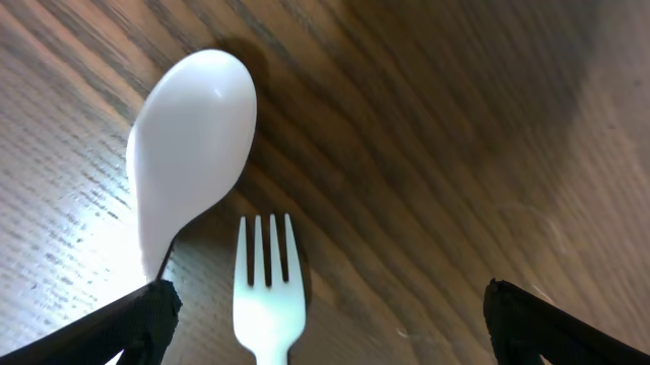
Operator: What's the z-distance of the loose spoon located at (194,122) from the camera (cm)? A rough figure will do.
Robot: around 10 cm
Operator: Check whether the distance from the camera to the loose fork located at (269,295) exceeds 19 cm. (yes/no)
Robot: no
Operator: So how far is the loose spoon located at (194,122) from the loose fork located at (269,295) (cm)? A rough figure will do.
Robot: around 7 cm
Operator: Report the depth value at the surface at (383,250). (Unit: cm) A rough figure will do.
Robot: around 13 cm
